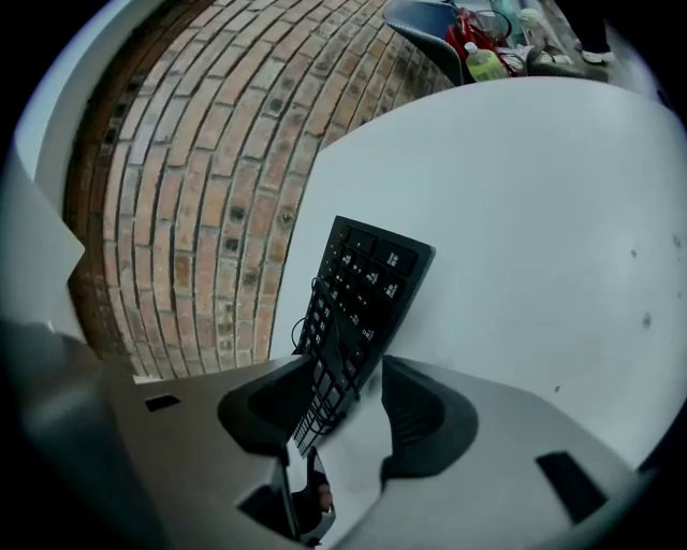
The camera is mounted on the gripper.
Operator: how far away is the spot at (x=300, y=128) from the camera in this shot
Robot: 32 cm
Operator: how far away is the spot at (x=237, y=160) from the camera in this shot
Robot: 29 cm
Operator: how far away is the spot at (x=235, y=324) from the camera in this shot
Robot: 42 cm
